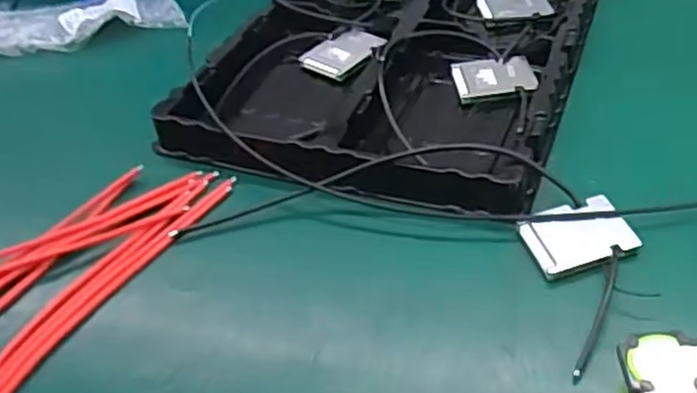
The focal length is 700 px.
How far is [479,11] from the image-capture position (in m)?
0.803

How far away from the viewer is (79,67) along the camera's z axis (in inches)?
33.12

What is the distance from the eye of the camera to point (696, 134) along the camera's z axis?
73.2cm

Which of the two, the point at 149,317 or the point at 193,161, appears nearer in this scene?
the point at 149,317

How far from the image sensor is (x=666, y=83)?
0.763 meters

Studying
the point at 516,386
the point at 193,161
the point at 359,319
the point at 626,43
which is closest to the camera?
the point at 516,386

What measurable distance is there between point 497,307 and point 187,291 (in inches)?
9.27

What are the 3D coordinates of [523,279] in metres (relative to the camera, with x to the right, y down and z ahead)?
(0.132, 0.062, 0.516)

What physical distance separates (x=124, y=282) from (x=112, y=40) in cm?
37.5

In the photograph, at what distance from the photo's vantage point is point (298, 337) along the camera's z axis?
51.3cm

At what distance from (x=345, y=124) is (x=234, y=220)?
12.4 cm

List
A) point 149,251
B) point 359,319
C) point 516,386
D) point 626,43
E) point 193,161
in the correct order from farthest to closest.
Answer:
point 626,43 > point 193,161 > point 149,251 > point 359,319 > point 516,386

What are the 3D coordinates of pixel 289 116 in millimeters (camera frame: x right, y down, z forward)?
(-56, -79, 709)

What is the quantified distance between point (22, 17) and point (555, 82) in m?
0.602

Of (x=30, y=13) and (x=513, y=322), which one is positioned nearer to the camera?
(x=513, y=322)

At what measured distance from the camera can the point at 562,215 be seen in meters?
0.540

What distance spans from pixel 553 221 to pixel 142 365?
31.9cm

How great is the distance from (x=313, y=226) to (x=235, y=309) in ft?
0.320

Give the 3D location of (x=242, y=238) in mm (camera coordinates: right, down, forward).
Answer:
(-83, 34, 589)

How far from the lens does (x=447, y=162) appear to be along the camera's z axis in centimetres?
62.3

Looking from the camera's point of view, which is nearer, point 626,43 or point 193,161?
point 193,161

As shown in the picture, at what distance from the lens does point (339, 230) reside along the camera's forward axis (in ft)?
1.942

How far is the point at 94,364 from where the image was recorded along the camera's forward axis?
51.9 centimetres
